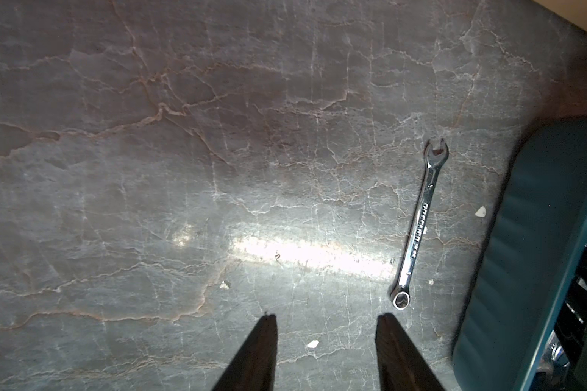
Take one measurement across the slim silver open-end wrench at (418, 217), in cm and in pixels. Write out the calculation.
True span ≈ 11.7 cm
Opposite edges: (395, 307), (437, 149)
Span in pixels = √((437 − 395)² + (307 − 149)²) = 163 px
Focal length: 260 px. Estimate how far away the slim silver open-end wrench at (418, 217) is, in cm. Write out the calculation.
Distance = focal length × true span / span in pixels = 260 × 11.7 / 163 = 18.7 cm
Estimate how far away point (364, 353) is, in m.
0.205
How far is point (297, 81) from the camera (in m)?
0.152
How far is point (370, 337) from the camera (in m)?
0.203
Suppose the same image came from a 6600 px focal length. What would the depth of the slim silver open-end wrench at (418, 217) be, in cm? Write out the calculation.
Distance = focal length × true span / span in pixels = 6600 × 11.7 / 163 = 473.7 cm
